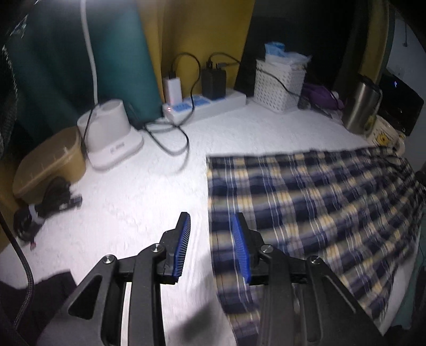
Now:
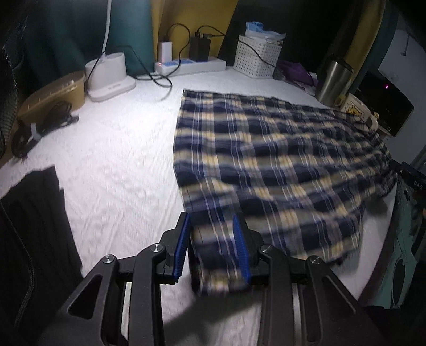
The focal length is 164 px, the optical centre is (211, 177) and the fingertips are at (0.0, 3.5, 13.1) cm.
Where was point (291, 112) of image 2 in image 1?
[333, 170]
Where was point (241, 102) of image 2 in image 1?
[280, 168]
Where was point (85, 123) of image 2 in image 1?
[90, 208]
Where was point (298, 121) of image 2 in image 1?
[340, 181]
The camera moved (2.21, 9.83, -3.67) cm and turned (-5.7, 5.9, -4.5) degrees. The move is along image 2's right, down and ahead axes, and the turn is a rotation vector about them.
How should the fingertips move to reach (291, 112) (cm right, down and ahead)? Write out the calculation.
Match in image 1: (333, 170)
Lens distortion: too large to triangulate
Estimated depth: about 25.3 cm
Right of the camera: about 14.4 cm
Down from the camera: about -11.6 cm
Offset = (right, down, depth) - fingertips = (14.4, -11.6, 25.3) - (0.0, 3.5, 13.1) = (14.4, -15.1, 12.2) cm
Between the fingers? no
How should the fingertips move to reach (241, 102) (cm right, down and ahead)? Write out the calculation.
Match in image 1: (280, 168)
Lens distortion: too large to triangulate
Estimated depth: about 25.2 cm
Right of the camera: about 5.1 cm
Down from the camera: about -12.4 cm
Offset = (right, down, depth) - fingertips = (5.1, -12.4, 25.2) - (0.0, 3.5, 13.1) = (5.1, -15.9, 12.1) cm
Between the fingers? no
